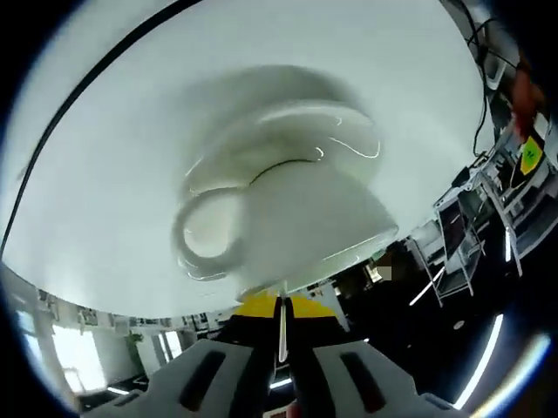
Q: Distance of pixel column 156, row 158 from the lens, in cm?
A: 8.4 cm
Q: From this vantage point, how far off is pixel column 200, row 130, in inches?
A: 3.3 in
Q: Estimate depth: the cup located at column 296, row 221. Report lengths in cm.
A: 7.0 cm
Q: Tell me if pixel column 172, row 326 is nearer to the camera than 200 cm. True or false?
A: false
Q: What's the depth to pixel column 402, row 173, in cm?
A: 21.6 cm
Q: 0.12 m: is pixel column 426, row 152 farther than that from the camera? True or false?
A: true
